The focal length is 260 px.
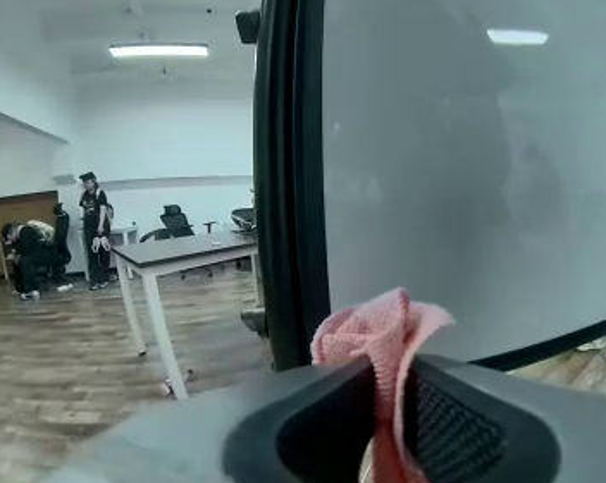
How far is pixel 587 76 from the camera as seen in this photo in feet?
0.394

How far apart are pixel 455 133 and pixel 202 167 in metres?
3.822

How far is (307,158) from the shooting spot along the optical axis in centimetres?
15.2

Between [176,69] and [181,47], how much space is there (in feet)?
1.328

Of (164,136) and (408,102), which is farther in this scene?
(164,136)

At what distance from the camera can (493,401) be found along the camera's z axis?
0.053 m

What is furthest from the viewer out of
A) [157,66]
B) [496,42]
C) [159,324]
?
[157,66]

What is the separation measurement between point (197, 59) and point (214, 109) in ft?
2.507

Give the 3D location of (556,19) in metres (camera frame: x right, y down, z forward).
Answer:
(0.220, -0.211, 0.116)

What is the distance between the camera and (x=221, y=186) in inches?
142.65

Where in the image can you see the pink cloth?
[371,330]

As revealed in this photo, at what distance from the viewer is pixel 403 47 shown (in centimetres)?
14.1

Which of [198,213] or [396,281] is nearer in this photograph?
[396,281]

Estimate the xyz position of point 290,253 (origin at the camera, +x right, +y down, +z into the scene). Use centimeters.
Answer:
(-0.8, 0.7, 15.4)

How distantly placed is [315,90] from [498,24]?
164 millimetres

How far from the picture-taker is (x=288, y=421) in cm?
6.1

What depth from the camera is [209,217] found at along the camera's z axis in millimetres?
3644

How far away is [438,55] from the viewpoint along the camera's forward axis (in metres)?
0.139
